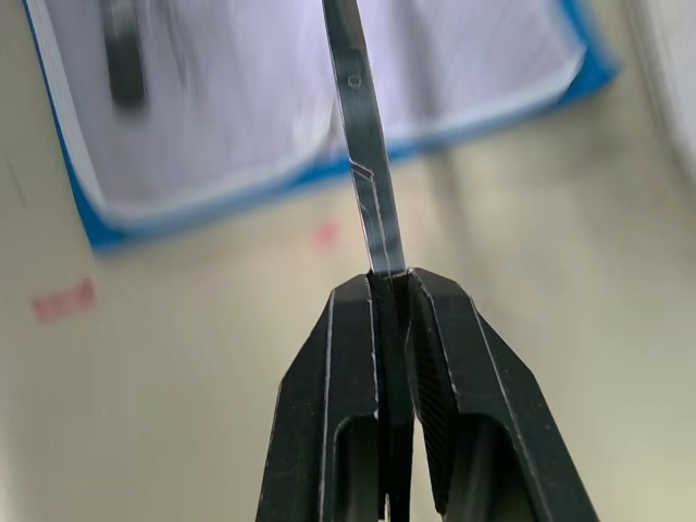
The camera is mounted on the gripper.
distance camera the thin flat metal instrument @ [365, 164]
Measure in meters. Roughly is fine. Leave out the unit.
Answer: 0.10
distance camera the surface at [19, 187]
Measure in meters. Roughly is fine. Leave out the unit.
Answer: 0.15
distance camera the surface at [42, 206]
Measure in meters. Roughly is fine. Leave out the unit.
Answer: 0.15
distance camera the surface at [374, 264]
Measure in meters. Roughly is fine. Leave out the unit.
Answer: 0.10
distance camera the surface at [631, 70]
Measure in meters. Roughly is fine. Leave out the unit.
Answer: 0.16
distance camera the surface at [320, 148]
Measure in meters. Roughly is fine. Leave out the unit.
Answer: 0.15
